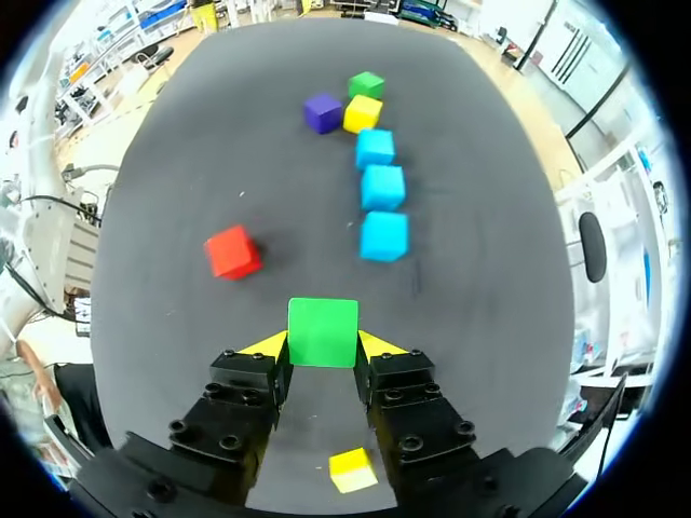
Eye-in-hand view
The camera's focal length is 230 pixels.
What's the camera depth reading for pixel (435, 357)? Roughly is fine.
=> Looks like 17 cm.
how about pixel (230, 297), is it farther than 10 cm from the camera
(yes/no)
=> yes
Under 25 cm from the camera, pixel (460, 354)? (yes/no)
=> yes
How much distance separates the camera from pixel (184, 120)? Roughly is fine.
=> It's 23 cm away.
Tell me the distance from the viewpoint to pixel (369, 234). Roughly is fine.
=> 16 cm.
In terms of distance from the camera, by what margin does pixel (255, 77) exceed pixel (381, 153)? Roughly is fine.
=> Estimated 7 cm.
